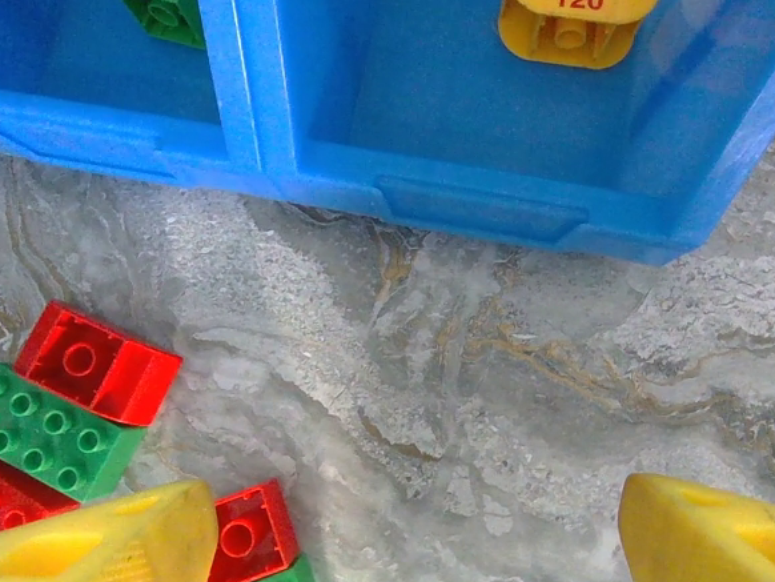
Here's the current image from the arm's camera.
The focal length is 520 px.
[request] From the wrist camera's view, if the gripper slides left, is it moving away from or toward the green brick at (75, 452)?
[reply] toward
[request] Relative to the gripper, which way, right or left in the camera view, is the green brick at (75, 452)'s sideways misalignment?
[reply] left
